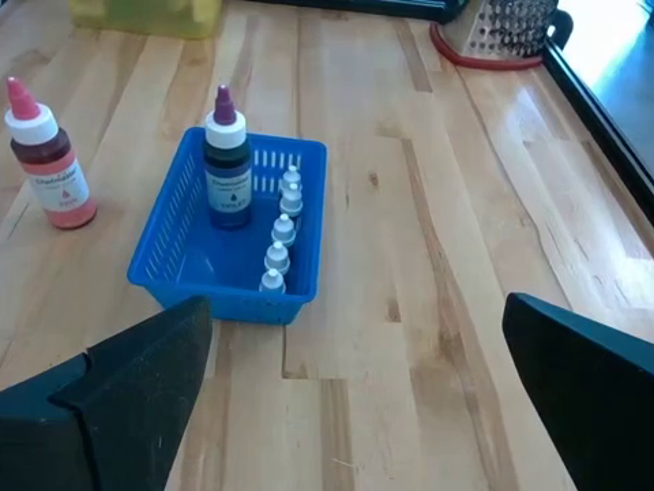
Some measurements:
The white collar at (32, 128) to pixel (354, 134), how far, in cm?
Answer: 29.1
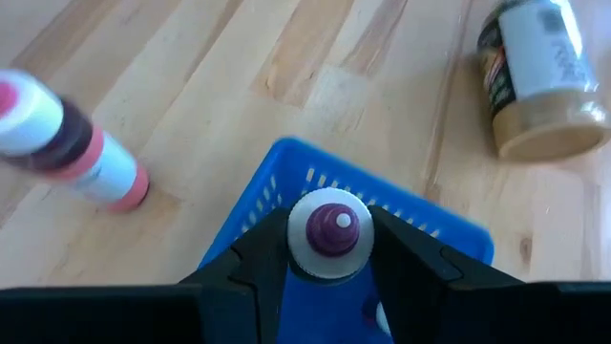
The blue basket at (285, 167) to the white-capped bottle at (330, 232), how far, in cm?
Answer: 7.5
